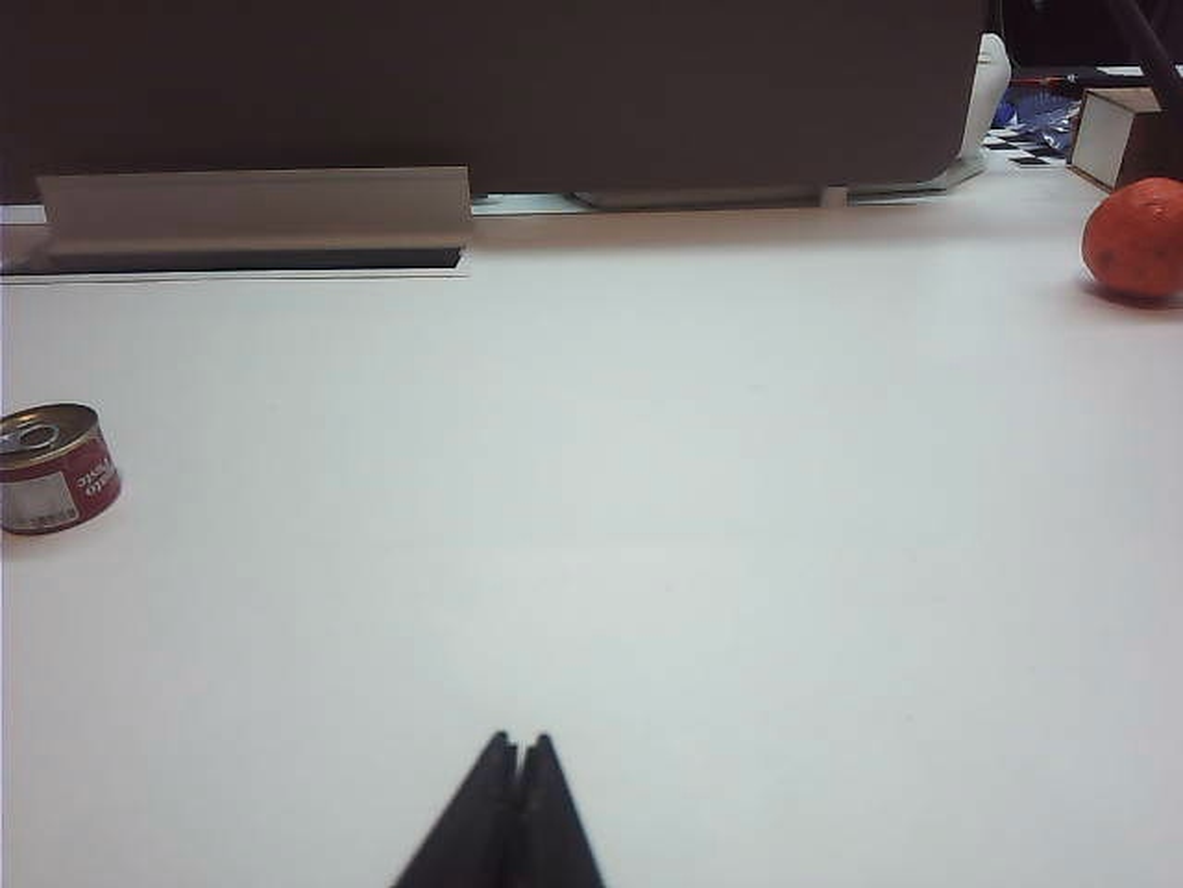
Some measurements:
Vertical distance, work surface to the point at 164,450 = 0 mm.
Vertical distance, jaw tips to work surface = 143 mm.
